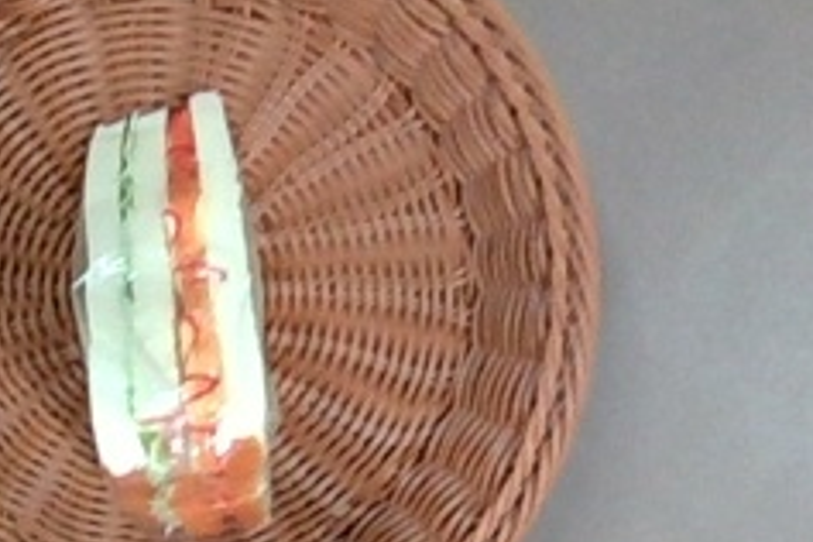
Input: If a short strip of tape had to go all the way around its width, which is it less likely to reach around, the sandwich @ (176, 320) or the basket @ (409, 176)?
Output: The basket
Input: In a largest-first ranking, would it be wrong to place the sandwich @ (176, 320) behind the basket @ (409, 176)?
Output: No
